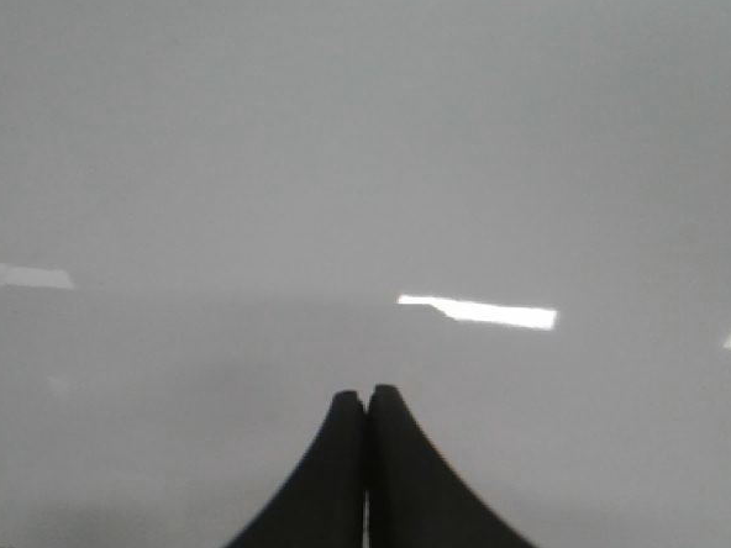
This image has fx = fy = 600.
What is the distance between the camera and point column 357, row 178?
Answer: 7.9 inches
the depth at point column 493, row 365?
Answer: 7.6 inches
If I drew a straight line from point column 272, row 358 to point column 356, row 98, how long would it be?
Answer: 3.6 inches
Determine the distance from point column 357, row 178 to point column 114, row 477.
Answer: 4.8 inches
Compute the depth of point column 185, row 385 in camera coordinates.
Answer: 7.8 inches
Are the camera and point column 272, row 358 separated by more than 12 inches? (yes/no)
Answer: No
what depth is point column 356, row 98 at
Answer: 7.9 inches
